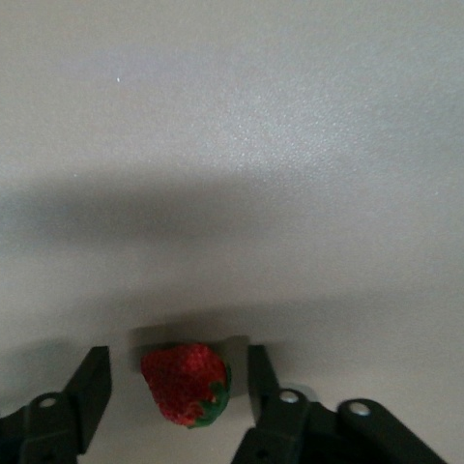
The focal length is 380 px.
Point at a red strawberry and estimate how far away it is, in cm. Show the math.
Pixel: (188, 377)
Opposite edges: (179, 345), (198, 425)
Size in the image = sqrt((198 - 179)^2 + (425 - 345)^2) = 82 px
True size ≈ 3.1 cm
Distance = focal length * true size / size in the image = 380 * 3.1 / 82 = 14.4 cm
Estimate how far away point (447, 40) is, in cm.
14.0
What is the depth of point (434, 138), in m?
0.146
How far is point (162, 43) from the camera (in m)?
0.142
